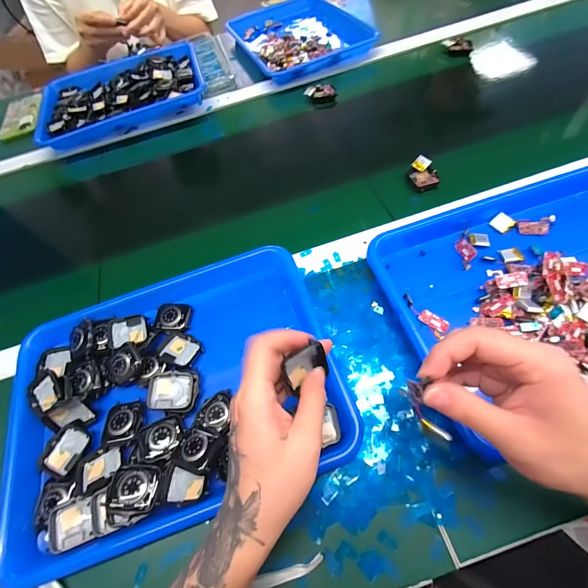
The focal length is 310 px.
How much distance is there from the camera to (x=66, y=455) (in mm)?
314

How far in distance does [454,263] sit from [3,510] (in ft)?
1.693

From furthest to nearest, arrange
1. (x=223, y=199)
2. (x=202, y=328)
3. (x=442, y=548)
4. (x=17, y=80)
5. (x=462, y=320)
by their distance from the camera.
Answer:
(x=17, y=80)
(x=223, y=199)
(x=202, y=328)
(x=462, y=320)
(x=442, y=548)

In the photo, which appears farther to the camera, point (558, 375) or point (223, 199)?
point (223, 199)

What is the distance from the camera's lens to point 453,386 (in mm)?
197

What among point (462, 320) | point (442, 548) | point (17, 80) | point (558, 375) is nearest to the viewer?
point (558, 375)

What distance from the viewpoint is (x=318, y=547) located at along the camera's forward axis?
264 millimetres

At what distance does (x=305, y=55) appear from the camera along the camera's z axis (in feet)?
1.990

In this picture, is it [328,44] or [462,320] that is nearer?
[462,320]

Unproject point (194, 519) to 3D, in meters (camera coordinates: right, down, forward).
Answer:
(-0.084, 0.189, 0.261)

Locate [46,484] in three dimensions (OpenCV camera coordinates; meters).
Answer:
(-0.241, 0.185, 0.303)

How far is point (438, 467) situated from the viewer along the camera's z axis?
280 mm

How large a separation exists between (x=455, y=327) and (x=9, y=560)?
0.458 meters

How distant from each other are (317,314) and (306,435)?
16.5 centimetres

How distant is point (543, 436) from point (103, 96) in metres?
0.807

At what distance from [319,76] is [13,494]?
2.501 ft

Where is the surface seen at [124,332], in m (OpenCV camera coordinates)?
(-0.199, 0.045, 0.364)

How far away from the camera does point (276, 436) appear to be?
204 millimetres

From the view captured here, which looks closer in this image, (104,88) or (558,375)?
(558,375)

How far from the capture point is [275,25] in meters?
0.737

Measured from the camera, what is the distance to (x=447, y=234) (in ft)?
1.269

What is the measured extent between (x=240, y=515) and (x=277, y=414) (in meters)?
0.064

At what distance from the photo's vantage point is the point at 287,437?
0.208 meters
